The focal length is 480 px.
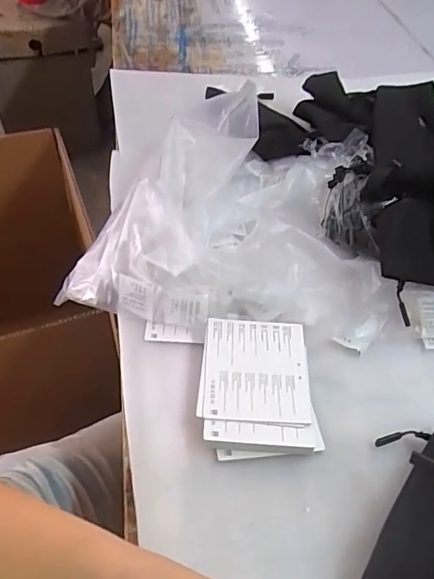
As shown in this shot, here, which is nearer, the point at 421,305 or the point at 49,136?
the point at 421,305

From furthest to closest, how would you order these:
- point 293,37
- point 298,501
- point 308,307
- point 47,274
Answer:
point 47,274, point 293,37, point 308,307, point 298,501

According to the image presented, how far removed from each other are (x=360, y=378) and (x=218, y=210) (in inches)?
8.93

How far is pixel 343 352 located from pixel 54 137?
75.0 cm

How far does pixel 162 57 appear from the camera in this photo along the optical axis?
0.828m

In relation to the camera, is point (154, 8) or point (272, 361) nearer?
point (272, 361)

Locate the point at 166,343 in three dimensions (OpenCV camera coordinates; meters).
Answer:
(-0.049, 0.052, 0.459)

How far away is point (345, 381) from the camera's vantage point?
0.443m

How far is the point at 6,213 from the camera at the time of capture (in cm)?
101.1

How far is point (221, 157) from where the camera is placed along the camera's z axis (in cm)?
56.3

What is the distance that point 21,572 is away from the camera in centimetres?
22.6

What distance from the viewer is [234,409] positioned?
0.399 meters

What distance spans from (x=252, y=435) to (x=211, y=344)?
0.303 feet

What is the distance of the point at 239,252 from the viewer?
0.447m

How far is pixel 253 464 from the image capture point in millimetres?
387

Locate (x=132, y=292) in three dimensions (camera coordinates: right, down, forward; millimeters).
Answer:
(-81, 3, 460)

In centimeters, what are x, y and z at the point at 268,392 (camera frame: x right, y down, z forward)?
(4.4, 8.9, 41.1)

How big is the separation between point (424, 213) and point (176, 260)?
10.54 inches

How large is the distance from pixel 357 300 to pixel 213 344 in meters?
0.143

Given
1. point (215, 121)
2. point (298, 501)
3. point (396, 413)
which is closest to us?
point (298, 501)

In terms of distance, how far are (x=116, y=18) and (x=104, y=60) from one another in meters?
1.811

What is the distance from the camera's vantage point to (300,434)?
38.8 cm
